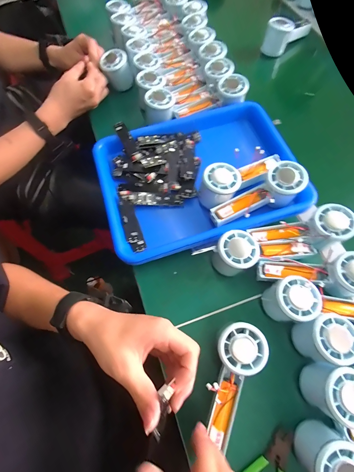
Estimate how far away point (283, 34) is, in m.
0.55
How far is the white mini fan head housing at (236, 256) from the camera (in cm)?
35.3
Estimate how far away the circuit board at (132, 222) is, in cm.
38.2
